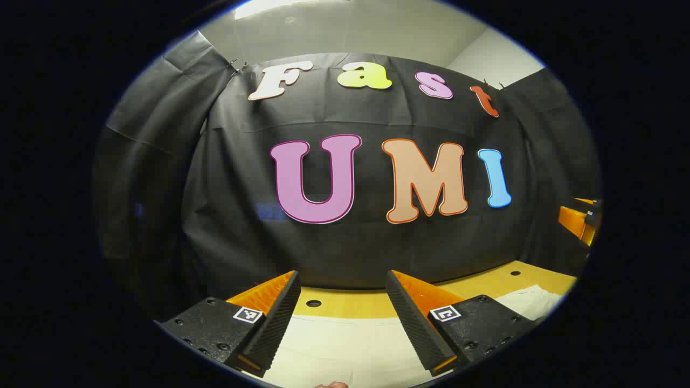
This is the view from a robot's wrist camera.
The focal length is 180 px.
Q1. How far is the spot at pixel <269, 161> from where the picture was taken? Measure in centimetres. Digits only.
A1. 54.9

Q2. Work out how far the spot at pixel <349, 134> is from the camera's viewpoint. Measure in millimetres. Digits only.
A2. 539

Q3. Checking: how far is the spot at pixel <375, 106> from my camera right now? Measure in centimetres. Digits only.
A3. 55.2

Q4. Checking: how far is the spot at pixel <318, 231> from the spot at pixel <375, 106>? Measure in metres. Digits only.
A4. 0.546

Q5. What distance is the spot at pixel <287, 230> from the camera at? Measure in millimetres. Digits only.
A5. 554

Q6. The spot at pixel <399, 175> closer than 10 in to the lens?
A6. No.

